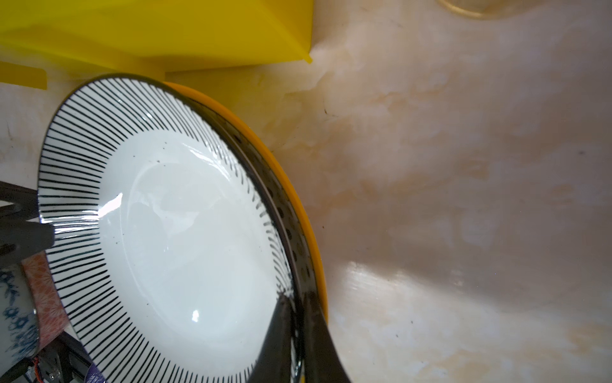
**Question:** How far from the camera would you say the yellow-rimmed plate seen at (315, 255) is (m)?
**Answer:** 0.088 meters

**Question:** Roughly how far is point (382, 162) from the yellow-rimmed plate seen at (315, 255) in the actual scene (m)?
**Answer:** 0.055 meters

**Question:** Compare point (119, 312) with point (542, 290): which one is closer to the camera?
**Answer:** point (542, 290)

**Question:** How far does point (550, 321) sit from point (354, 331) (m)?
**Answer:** 0.087 meters

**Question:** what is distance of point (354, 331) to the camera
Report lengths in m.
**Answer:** 0.128 meters

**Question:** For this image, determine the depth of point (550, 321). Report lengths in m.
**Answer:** 0.092 meters

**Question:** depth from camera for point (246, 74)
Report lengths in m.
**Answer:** 0.126 meters

